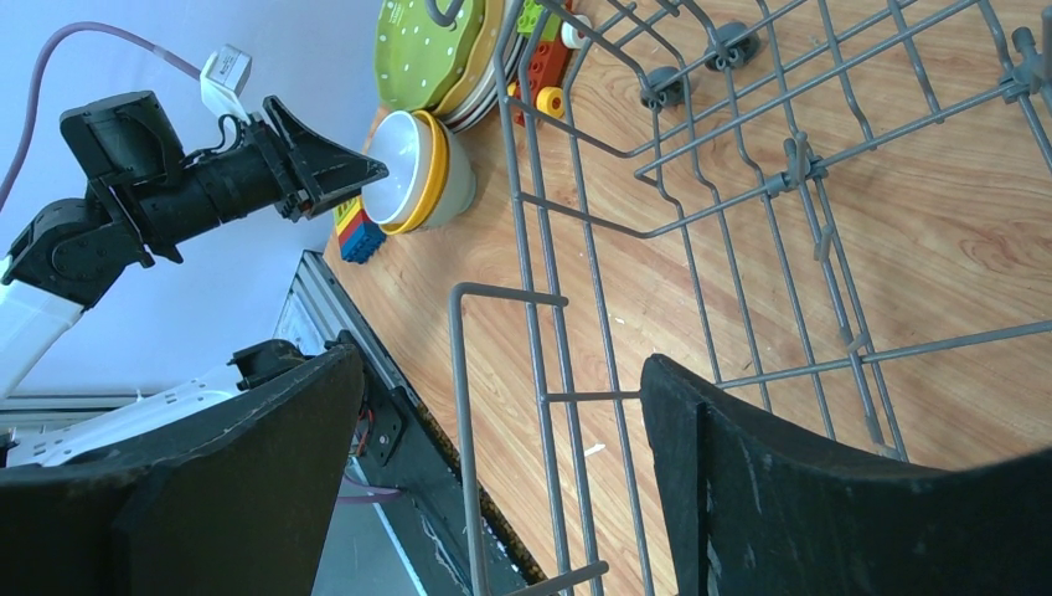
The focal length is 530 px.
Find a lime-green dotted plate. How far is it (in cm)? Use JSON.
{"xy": [422, 50], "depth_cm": 55.4}
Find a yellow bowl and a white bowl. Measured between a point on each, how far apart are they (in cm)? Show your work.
Yellow bowl: pixel (439, 155), depth: about 49.1 cm
White bowl: pixel (400, 145), depth: about 52.8 cm
Offset across the image: about 4.9 cm
Depth offset = 52.8 - 49.1 = 3.7 cm
Total distance = sqrt(offset across the image^2 + depth offset^2) = sqrt(4.9^2 + 3.7^2) = 6.1 cm
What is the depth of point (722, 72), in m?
0.38
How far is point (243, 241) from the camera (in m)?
0.80
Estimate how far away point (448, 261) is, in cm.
58.7
